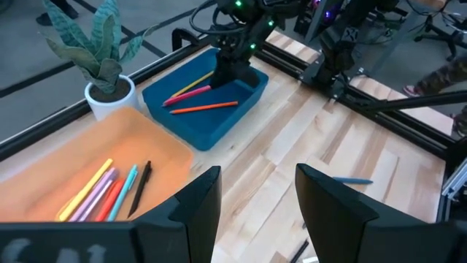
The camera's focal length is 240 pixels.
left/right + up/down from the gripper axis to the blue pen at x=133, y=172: 20.5 centimeters left / 16.5 centimeters down
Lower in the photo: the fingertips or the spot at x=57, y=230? the spot at x=57, y=230
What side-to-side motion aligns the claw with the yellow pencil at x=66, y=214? 29.1 centimeters left
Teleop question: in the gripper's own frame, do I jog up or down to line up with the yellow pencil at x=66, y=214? down
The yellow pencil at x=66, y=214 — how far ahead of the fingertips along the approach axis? 21.9 centimeters
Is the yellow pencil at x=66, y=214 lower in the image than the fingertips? yes
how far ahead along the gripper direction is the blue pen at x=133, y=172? 29.9 centimeters
